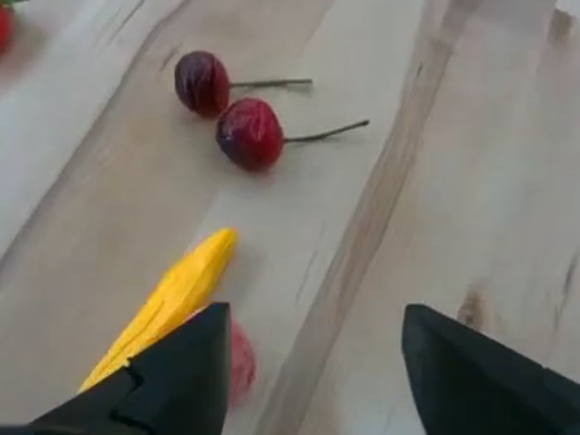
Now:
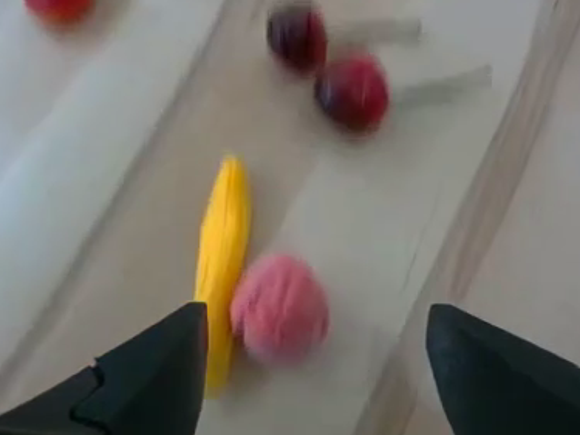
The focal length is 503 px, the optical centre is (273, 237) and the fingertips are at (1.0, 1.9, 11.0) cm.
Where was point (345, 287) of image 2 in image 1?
[243, 308]
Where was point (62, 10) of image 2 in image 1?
out of view
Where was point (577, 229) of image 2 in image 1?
[440, 251]
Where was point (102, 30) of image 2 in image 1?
[18, 69]
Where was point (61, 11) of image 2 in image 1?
out of view
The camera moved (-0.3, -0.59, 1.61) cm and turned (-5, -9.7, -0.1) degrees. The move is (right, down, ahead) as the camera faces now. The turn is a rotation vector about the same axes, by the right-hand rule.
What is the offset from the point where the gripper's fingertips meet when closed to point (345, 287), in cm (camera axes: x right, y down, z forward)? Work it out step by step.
Same point in image 1: (243, 308)
Lens distortion: small
Without the rotation = (243, 308) rotated by (5, 9.7, 0.1) degrees = (328, 264)
Shift in y = 264 − 287 = -23 px
Pixels from centre = 264 − 237 = 27 px
Depth = (focal length × move down − pixels from centre × move ahead) ÷ shift = (503 × (-0.59) − 27 × 1.61) ÷ (-23) = (-296.77 − 43.47) ÷ (-23) = -340.24 ÷ (-23) = 14.8 cm
Right of the camera = (x − centre x) × depth ÷ focal length = (345 − 273) × 14.8 ÷ 503 = 2.1 cm
Down from the camera = (y − centre y) × depth ÷ focal length = (287 − 237) × 14.8 ÷ 503 = 1.5 cm
Offset = (right, down, depth) − fingertips = (2.1, 1.5, 14.8) − (1.0, 1.9, 11.0) = (1.1, -0.4, 3.8) cm
If I closed now, would that point be between the fingertips? no
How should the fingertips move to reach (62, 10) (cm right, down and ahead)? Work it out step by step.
Same point in image 1: out of view, so can't triangulate
Estimated depth ≈ 17.1 cm
Right of the camera = (x − centre x) × depth ÷ focal length = (62 − 273) × 17.1 ÷ 503 = -7.2 cm
Down from the camera = (y − centre y) × depth ÷ focal length = (10 − 237) × 17.1 ÷ 503 = -7.7 cm
Offset = (right, down, depth) − fingertips = (-7.2, -7.7, 17.1) − (1.0, 1.9, 11.0) = (-8.2, -9.6, 6.1) cm
If I closed now, would that point be between the fingertips? no
